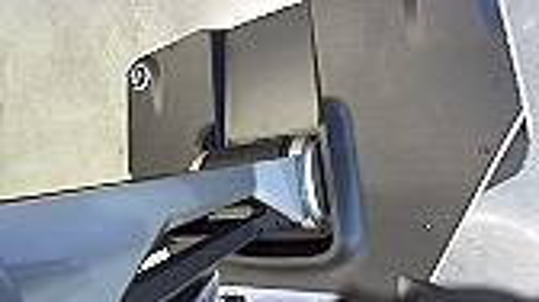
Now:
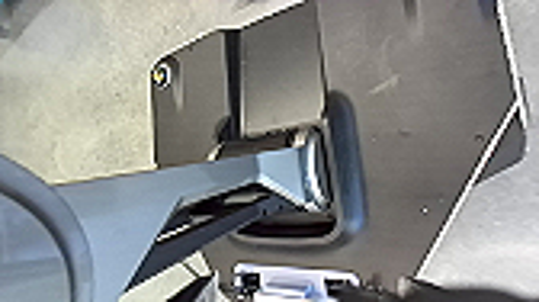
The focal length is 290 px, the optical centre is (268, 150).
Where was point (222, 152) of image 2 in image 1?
[206, 163]
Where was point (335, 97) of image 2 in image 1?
[331, 104]
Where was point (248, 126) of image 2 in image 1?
[234, 133]
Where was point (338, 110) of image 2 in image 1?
[335, 118]
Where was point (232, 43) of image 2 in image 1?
[218, 44]
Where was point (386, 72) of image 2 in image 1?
[386, 78]
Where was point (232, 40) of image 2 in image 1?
[218, 41]
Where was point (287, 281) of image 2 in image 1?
out of view
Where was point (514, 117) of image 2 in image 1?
[521, 128]
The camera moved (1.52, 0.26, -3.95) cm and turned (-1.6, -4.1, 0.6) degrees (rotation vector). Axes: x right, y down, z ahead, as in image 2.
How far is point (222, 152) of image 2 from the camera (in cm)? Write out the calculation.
Match in image 1: (206, 163)
Lens distortion: small
Corrected for the turn = (206, 163) rotated by (1.6, 4.1, -0.6) degrees = (228, 155)
Shift in x = 228 - 222 = 6 px, too small to triangulate
Depth by eye ≈ 45.2 cm
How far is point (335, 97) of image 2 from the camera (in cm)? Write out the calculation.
Match in image 1: (331, 104)
Lens distortion: small
Corrected for the turn = (331, 104) rotated by (1.6, 4.1, -0.6) degrees = (353, 94)
Shift in x = 353 - 335 = 18 px
Pixels from centre = 353 - 268 = 85 px
Depth = (focal length * move right - pixels from centre * move ahead) / shift = (290 * 1.52 - 85 * (-3.95)) / 18 = (440.8 - (-335.75)) / 18 = 776.55 / 18 = 43.1 cm
